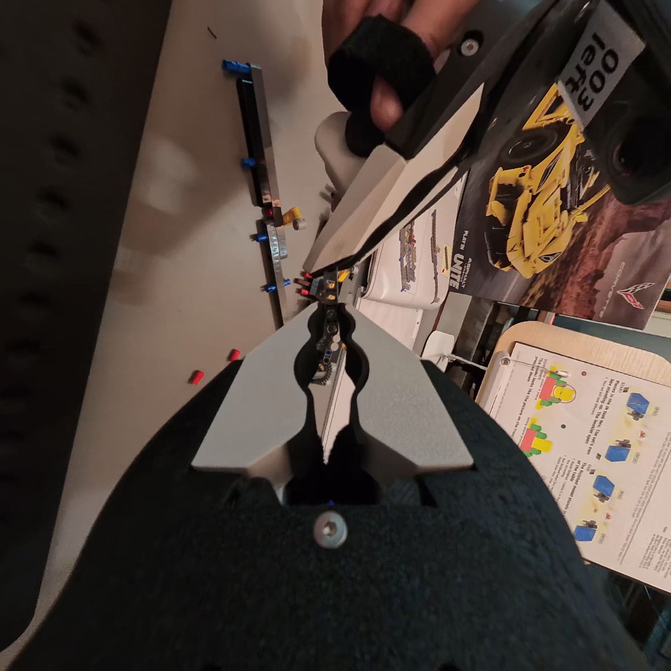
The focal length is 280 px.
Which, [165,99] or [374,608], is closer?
[374,608]

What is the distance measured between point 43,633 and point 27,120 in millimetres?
159

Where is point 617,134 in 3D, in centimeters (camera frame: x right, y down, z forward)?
(12.8, -9.2, 12.8)

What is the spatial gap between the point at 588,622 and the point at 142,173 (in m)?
0.223

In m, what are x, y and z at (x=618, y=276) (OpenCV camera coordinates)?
(0.359, -0.075, 0.357)

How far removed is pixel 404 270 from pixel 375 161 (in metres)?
0.258

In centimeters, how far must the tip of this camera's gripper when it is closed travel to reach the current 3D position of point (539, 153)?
43.9

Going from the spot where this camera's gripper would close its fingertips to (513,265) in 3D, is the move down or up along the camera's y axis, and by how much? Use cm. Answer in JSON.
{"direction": "up", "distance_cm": 9.0}

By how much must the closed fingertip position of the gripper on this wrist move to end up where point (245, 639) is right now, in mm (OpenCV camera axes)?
(-11, 57, -114)

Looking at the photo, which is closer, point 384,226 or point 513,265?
point 384,226

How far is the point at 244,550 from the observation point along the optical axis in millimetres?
47

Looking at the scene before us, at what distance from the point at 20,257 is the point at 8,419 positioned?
0.073 meters

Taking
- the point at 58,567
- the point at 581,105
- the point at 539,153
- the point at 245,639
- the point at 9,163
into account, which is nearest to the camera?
the point at 245,639

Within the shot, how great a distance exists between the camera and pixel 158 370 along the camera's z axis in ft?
0.621

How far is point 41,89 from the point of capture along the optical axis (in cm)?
10.7

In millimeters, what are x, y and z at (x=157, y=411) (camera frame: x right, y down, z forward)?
(-124, 53, 197)

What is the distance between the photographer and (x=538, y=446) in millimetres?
442

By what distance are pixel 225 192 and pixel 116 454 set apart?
0.615 feet

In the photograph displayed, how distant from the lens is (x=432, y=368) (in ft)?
0.302

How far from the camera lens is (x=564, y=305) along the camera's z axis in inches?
15.58

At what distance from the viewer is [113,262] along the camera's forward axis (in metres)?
0.148

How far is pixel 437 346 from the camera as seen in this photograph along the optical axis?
1.913 ft

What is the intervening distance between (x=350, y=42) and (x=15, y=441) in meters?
0.228

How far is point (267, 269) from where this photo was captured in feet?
0.750

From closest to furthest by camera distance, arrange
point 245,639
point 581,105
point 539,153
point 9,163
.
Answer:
point 245,639, point 9,163, point 581,105, point 539,153

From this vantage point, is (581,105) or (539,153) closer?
(581,105)

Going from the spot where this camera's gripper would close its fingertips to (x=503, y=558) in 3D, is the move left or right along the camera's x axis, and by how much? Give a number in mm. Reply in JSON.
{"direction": "right", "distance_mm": 28}
